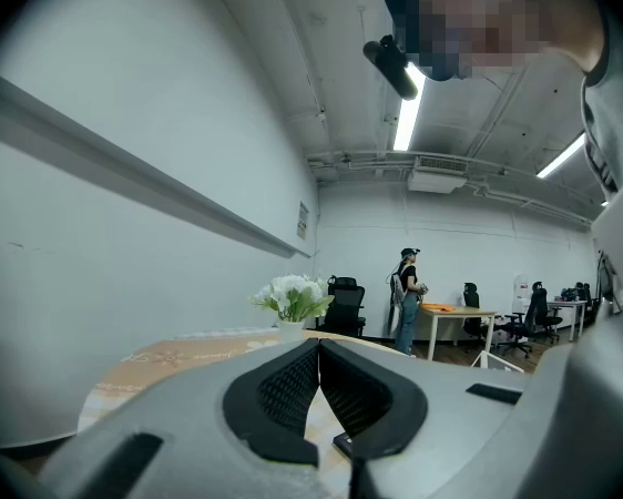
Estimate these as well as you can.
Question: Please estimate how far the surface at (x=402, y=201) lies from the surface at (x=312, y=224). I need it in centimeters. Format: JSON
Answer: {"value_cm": 177.0}

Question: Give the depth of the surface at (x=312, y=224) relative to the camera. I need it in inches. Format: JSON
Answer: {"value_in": 117.2}

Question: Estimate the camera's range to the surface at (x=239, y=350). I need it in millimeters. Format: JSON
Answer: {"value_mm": 536}

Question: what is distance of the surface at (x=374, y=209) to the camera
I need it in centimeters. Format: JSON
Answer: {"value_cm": 295.3}

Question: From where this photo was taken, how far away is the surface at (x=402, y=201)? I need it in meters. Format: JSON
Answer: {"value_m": 2.825}

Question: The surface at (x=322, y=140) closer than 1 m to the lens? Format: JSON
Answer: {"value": false}

